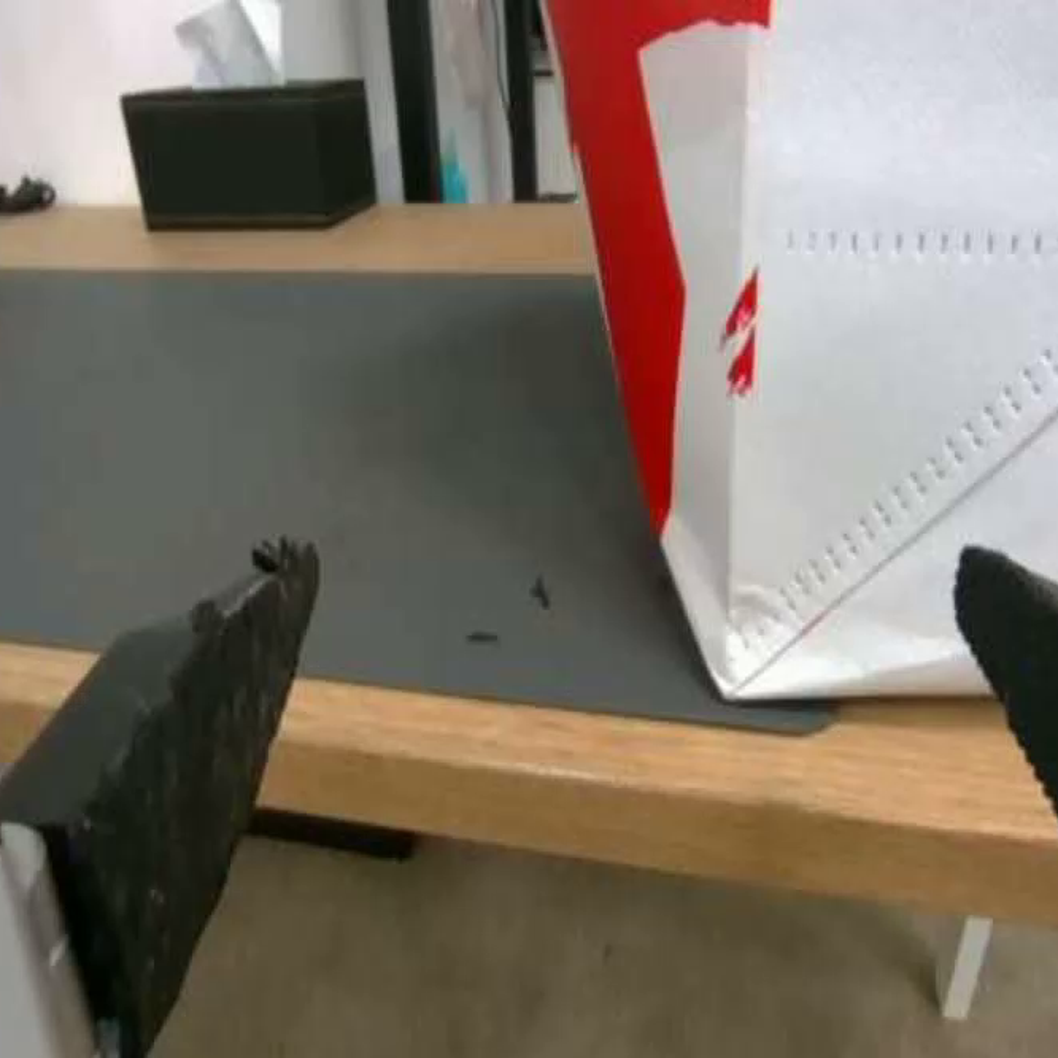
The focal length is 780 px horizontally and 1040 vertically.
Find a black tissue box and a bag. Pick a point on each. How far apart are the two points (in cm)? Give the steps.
Black tissue box: pixel (232, 156), depth ≈ 74.0 cm
Bag: pixel (973, 272), depth ≈ 18.3 cm
Offset across the image ≈ 48.9 cm
Depth offset = 74.0 − 18.3 = 55.7 cm
Distance = √(offset across the image² + depth offset²) = √(48.9² + 55.7²) = 74.1 cm
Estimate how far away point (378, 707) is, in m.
0.24
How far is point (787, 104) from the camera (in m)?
0.18
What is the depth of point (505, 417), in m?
0.39
